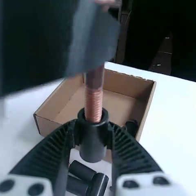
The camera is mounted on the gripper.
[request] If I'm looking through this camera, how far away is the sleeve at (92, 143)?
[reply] Its depth is about 12.5 centimeters.
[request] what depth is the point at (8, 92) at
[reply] 5.0 centimeters from the camera.
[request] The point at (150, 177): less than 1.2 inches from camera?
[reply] No.
